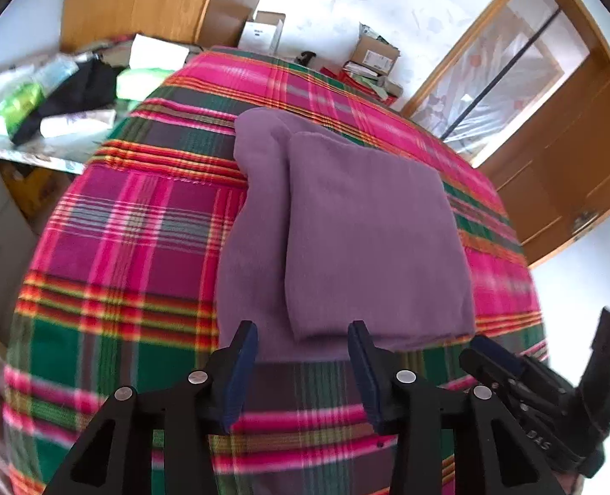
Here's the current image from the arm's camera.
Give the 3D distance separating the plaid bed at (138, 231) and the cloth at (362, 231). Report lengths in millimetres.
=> 150
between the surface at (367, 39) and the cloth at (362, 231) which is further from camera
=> surface at (367, 39)
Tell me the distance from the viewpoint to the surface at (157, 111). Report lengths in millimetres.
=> 203
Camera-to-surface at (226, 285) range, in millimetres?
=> 137
